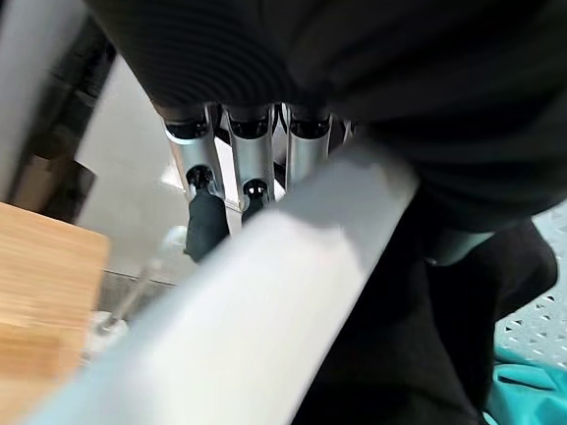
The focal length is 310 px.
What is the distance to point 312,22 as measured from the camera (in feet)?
0.190

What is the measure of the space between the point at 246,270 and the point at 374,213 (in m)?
0.034

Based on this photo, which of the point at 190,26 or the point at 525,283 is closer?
the point at 190,26

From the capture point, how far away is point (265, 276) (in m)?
0.063

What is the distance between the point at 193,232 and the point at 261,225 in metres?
0.052

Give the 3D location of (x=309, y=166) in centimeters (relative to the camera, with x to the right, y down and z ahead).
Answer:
(1.0, -1.8, 12.3)

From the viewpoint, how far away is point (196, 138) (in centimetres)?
12.4

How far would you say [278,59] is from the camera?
70 millimetres

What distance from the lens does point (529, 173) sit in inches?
2.77

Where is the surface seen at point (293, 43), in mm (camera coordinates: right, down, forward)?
(2, -34, 64)

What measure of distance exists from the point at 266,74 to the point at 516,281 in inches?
5.99

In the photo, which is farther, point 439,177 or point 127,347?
point 439,177

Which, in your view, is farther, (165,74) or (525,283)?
(525,283)

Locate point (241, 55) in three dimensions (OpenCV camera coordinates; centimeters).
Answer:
(-0.9, -3.5, 7.1)

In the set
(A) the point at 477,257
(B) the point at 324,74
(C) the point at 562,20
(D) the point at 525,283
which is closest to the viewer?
(C) the point at 562,20

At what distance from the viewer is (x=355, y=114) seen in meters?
0.073

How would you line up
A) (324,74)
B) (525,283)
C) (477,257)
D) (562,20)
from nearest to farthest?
(562,20) → (324,74) → (477,257) → (525,283)

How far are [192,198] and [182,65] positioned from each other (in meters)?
0.064

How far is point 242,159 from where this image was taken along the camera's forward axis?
12.9 cm

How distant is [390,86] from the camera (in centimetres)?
6.3

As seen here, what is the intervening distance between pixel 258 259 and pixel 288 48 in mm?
44

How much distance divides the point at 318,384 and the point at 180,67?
87 mm

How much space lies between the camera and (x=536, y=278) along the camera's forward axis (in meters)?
0.157
